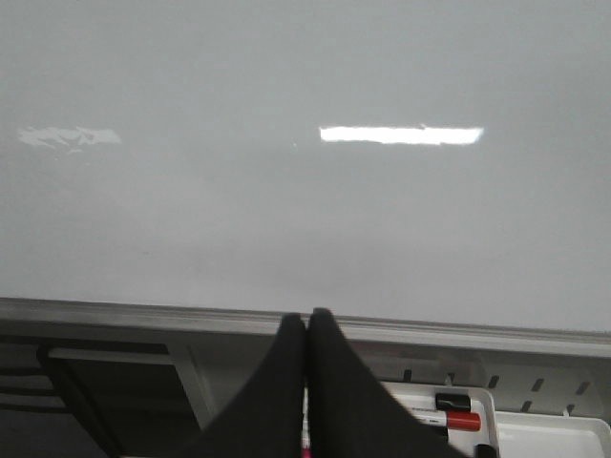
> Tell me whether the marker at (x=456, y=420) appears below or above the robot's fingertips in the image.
below
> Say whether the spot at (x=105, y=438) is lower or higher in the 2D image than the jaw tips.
lower
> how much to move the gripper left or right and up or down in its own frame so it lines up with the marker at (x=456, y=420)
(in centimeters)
13.9 to the right; 25.6 down
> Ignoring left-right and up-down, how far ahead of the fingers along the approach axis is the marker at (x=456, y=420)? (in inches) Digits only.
9.5
